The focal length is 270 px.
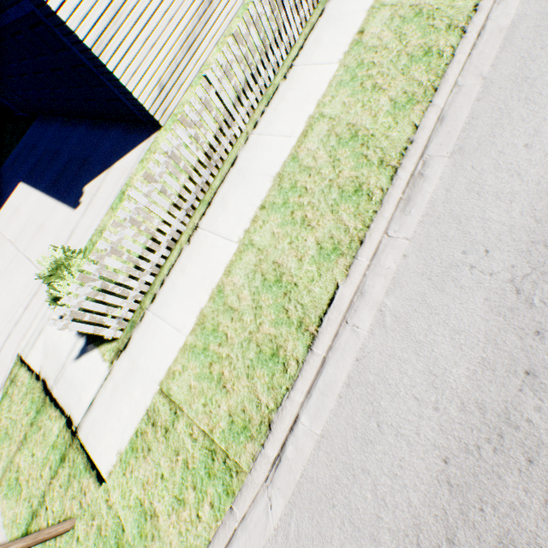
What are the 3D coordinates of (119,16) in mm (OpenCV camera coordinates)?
(-3320, -5528, 5887)

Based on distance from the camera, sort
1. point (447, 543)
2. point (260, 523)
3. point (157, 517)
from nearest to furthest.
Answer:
1. point (447, 543)
2. point (260, 523)
3. point (157, 517)

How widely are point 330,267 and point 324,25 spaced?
5.61m

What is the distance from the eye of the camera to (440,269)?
3.34 metres

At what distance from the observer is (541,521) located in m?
2.32

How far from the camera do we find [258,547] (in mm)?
3104

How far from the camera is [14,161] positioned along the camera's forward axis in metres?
11.8

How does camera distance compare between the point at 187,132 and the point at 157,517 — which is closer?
the point at 157,517

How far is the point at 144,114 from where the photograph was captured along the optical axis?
7.25 metres

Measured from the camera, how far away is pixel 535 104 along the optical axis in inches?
140

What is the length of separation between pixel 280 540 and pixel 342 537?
72 cm

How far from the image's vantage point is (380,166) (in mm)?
4062

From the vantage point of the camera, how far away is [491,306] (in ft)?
9.83

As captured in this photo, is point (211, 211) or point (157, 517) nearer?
point (157, 517)

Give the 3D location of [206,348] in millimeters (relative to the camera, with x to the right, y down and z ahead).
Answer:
(-1033, 1138, 4211)

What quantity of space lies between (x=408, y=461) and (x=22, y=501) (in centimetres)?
628

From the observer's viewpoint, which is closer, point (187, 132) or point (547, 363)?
point (547, 363)

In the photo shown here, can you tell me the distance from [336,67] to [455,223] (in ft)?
12.9

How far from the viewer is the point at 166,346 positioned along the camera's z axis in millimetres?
4566

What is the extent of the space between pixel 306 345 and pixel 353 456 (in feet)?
4.26

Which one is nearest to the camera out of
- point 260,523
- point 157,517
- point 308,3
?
point 260,523

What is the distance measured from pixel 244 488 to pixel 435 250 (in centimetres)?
373

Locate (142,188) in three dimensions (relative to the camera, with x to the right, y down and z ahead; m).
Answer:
(-2.18, -1.42, 4.55)
